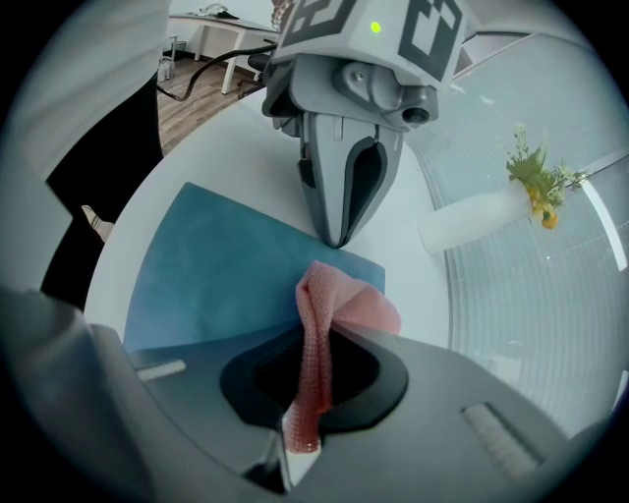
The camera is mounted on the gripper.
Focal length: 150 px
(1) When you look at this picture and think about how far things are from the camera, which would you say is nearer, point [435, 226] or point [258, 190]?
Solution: Point [258, 190].
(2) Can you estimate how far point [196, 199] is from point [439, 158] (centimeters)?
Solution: approx 88.0 cm
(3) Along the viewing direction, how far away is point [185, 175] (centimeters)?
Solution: Close to 9.0 cm.
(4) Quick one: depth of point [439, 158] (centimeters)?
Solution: It's about 51.6 cm away.
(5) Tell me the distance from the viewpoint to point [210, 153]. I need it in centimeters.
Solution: About 10.5 cm.
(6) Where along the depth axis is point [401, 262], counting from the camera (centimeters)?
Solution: Its depth is about 22.3 cm.
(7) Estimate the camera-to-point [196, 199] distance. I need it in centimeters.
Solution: 8.7 cm from the camera.
